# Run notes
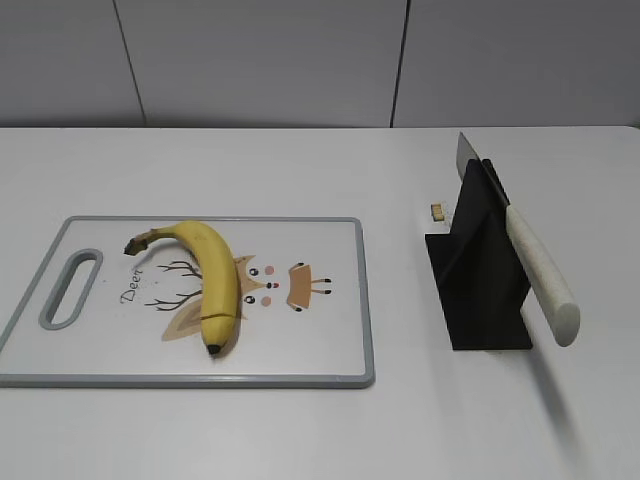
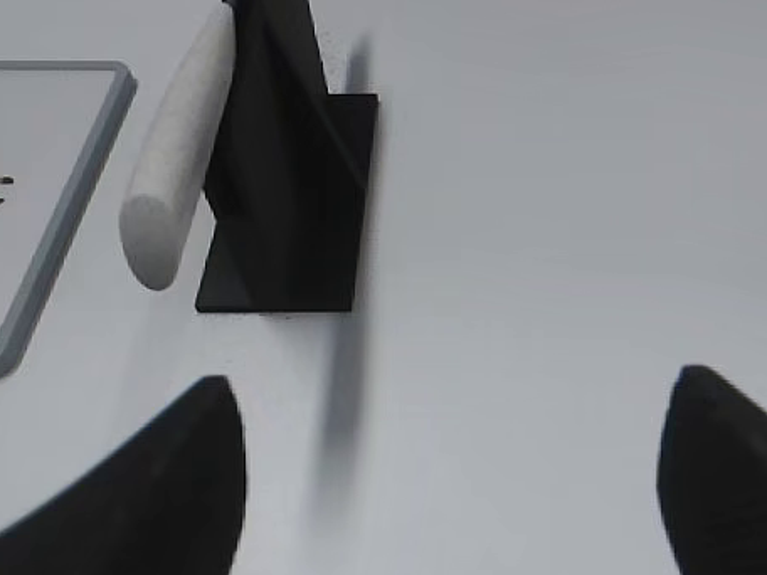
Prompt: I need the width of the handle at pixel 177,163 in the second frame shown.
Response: 2.3 centimetres.

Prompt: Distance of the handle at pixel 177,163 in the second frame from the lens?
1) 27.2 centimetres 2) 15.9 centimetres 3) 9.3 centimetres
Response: 1) 27.2 centimetres

